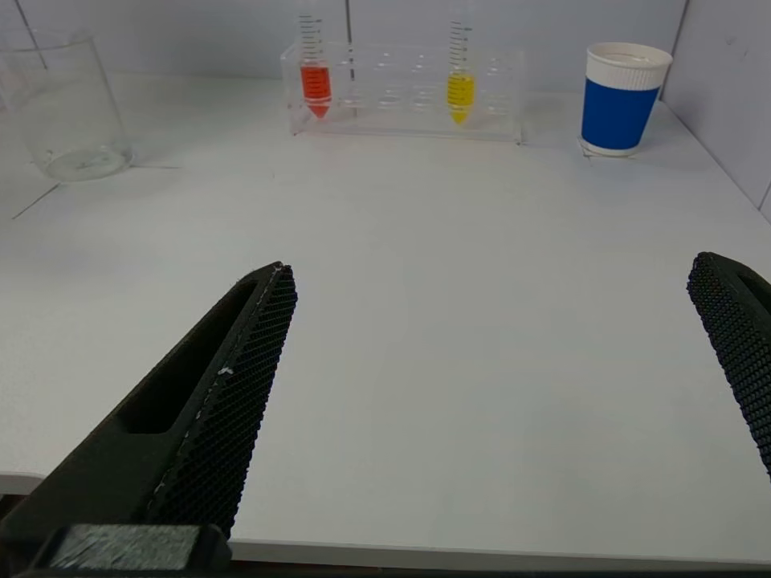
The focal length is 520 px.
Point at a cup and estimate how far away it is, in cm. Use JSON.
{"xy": [628, 67], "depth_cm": 45.4}
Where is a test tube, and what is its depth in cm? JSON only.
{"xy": [314, 30], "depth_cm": 61.6}
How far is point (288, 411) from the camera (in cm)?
26.0
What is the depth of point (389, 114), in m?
0.54
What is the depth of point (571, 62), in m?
0.65
